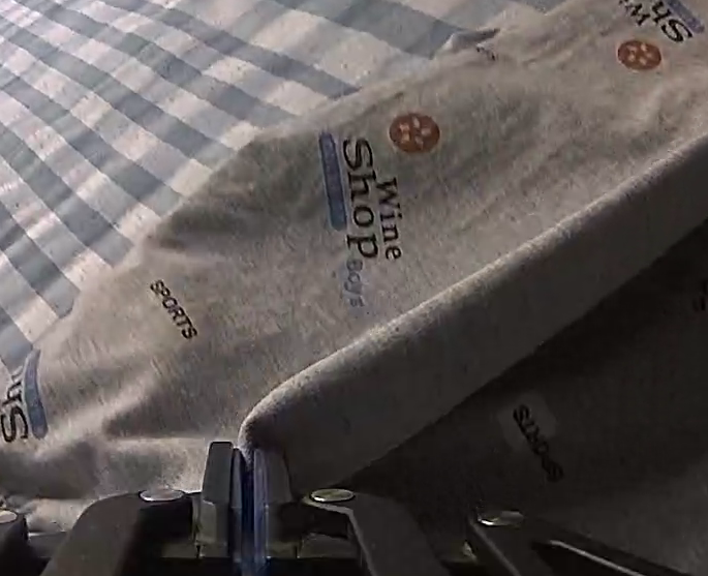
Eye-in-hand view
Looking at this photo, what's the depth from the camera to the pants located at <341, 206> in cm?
23.8
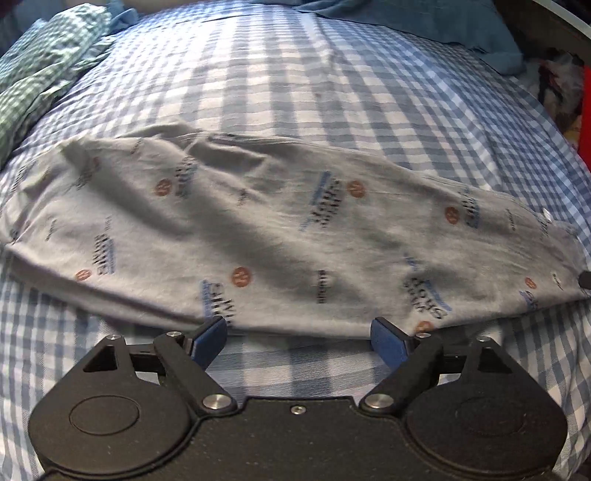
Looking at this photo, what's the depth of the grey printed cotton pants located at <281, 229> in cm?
22.9
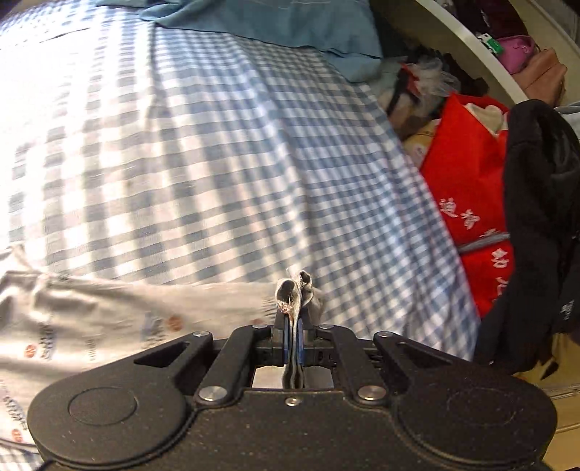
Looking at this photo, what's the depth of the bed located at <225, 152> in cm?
39.5
